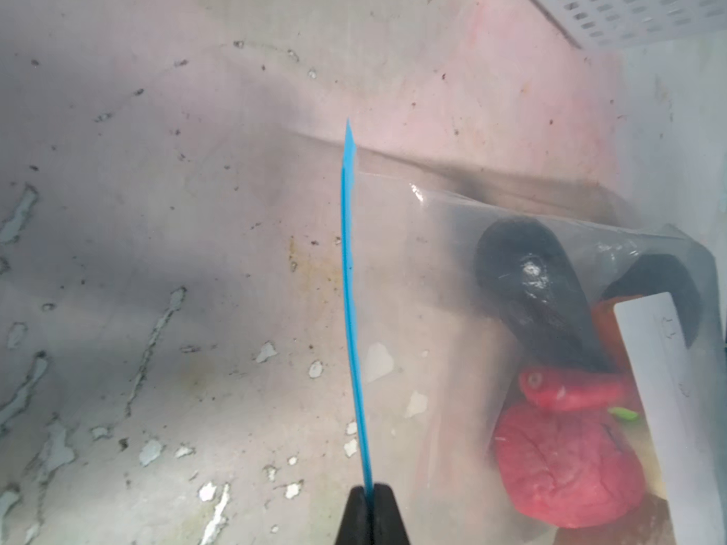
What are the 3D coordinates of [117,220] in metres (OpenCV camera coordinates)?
(-0.078, -0.015, 0.114)

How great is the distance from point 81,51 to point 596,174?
0.319 metres

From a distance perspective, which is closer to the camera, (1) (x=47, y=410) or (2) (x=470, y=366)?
(1) (x=47, y=410)

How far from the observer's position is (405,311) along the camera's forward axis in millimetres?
175

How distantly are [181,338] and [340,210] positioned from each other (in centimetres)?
7.9

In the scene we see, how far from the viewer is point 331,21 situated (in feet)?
0.510

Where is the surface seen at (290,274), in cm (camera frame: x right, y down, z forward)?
(-3.0, 0.2, 14.4)

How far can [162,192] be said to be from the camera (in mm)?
121

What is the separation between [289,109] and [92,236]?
0.267ft

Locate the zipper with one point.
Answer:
[348,280]

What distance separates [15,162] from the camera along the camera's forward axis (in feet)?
0.335

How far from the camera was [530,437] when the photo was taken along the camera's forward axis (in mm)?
190

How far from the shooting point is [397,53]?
0.174 meters

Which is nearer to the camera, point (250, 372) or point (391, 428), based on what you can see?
point (250, 372)

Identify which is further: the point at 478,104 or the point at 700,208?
the point at 700,208

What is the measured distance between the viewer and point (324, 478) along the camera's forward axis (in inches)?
5.96

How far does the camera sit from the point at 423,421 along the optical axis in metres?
0.181

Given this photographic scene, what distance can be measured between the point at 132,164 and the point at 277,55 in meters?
0.067
